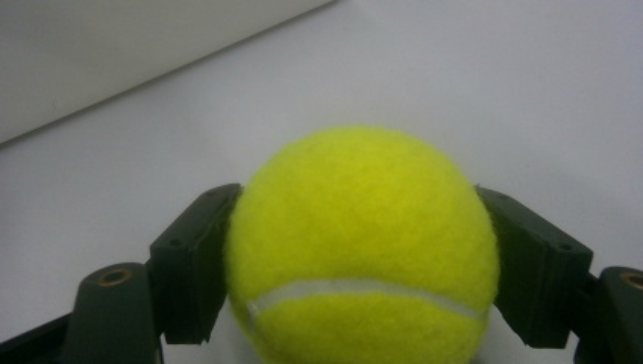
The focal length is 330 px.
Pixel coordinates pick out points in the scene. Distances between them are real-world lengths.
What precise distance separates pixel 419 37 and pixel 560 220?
135 millimetres

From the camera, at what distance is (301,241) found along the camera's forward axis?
63 mm

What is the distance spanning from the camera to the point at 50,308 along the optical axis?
12.0 cm

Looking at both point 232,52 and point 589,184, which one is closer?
point 589,184

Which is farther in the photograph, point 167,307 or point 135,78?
point 135,78

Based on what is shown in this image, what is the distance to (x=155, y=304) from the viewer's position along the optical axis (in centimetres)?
6.0

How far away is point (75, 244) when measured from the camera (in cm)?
13.5

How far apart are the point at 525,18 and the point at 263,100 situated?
17.6 cm

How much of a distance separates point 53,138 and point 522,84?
25.0cm

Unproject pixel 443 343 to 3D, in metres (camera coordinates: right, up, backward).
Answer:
(0.023, -0.030, -0.060)

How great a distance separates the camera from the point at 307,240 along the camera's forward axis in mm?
62

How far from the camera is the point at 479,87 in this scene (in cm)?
17.3

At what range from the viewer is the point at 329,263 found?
0.061 meters

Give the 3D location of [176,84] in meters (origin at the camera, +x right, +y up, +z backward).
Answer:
(-0.085, 0.058, -0.193)

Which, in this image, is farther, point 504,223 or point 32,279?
point 32,279

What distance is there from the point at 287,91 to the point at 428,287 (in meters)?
0.146

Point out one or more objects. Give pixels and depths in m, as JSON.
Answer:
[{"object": "tennis ball", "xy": [361, 246], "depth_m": 0.060}]

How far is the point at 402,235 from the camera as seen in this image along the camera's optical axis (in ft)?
0.199
